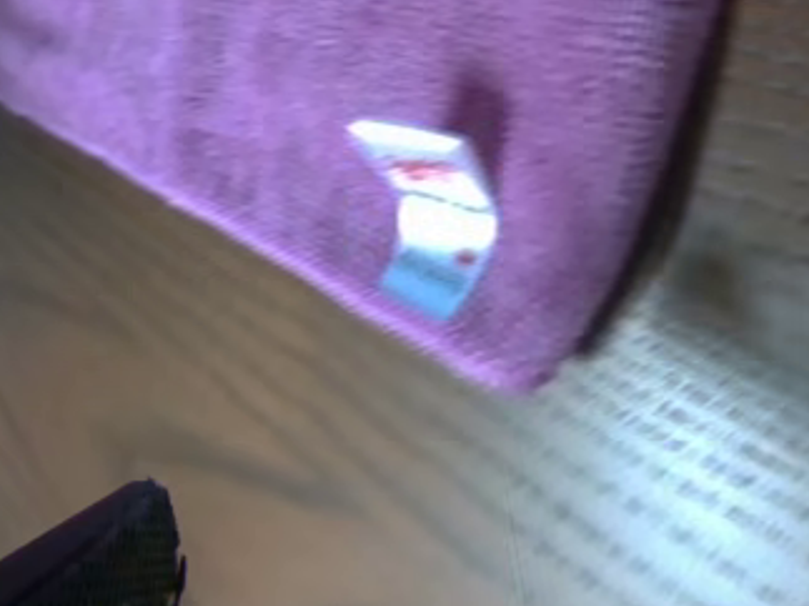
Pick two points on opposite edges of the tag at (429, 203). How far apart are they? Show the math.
True size ≈ 3.1 cm
Edges: (414, 129), (452, 313)
Apparent size = √((452 - 414)² + (313 - 129)²) = 188 px
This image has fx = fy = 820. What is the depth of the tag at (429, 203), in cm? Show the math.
Depth = focal length × true size / apparent size = 820 × 3.1 / 188 = 13.5 cm
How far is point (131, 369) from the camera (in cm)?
22.6
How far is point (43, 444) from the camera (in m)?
0.270
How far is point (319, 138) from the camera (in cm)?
15.9
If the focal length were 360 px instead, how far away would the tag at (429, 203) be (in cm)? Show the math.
Depth = focal length × true size / apparent size = 360 × 3.1 / 188 = 5.9 cm
